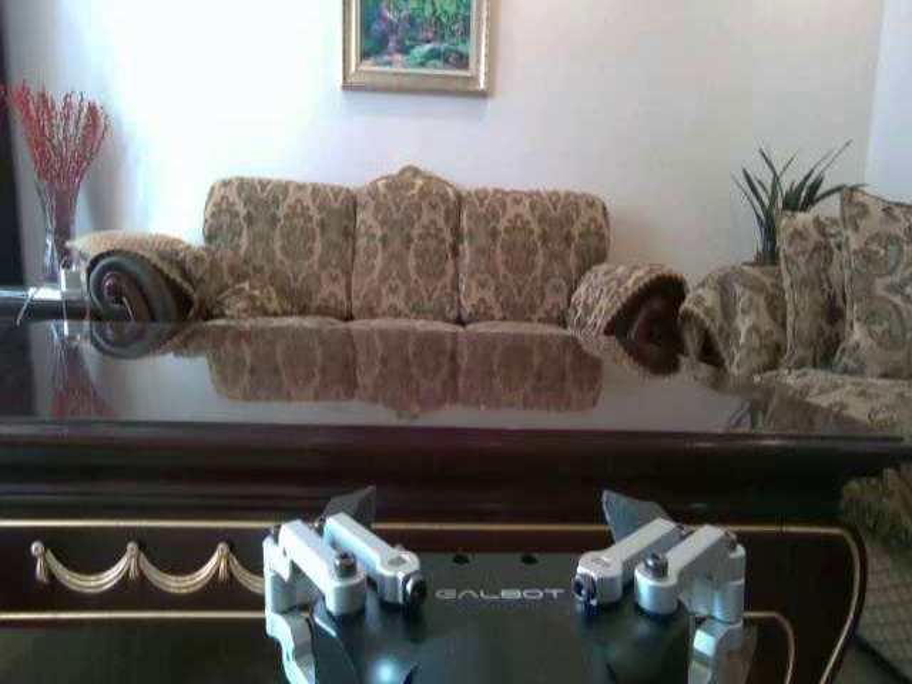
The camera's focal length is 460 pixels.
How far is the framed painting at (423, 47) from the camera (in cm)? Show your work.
Physical size ~ 79.1 cm
Opposite edges: (344, 47), (488, 47)
Size in the image = 488 - 344 = 144 px
Depth = focal length * physical size / size in the image = 460 * 79.1 / 144 = 252.7 cm
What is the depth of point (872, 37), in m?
2.635
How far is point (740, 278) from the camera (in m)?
1.516
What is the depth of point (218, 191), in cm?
231.3
